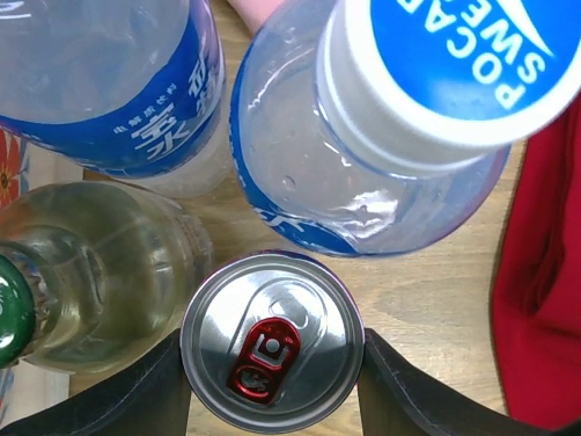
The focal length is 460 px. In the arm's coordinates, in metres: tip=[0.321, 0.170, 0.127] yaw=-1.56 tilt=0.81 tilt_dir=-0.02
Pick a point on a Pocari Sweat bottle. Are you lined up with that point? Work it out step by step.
Pocari Sweat bottle: at (464, 70)
Where the gripper would land, going straight down: (275, 340)
Gap right in the image ≈ 0.023 m
Gap up in the image ≈ 0.049 m
Image right, in the arm's axes = (cos(yaw), sin(yaw)) = (cos(-1.56), sin(-1.56)) = (0.011, -1.000)
Image up, in the arm's axes = (-sin(yaw), cos(yaw)) = (1.000, 0.011)
Move = gap right * image right + gap up * image up = 0.023 * (0.011, -1.000) + 0.049 * (1.000, 0.011) = (0.049, -0.022) m
Goal = tip + move = (0.321, 0.170) + (0.049, -0.022) = (0.370, 0.148) m
Length of the move = sqrt(0.049^2 + (-0.022)^2) = 0.054 m
Lined up (within 0.02 m)? 0.054 >= 0.02, so no
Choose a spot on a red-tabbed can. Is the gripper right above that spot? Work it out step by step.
Red-tabbed can: at (301, 318)
Where the gripper would land, going straight down: (275, 340)
Gap right in the image ≈ 0.007 m
Gap up in the image ≈ 0.011 m
Image right, in the arm's axes = (cos(yaw), sin(yaw)) = (cos(-1.56), sin(-1.56)) = (0.011, -1.000)
Image up, in the arm's axes = (-sin(yaw), cos(yaw)) = (1.000, 0.011)
Move = gap right * image right + gap up * image up = 0.007 * (0.011, -1.000) + 0.011 * (1.000, 0.011) = (0.011, -0.007) m
Goal = tip + move = (0.321, 0.170) + (0.011, -0.007) = (0.332, 0.163) m
Length of the move = sqrt(0.011^2 + (-0.007)^2) = 0.013 m
Lined up (within 0.02 m)? 0.013 < 0.02, so yes
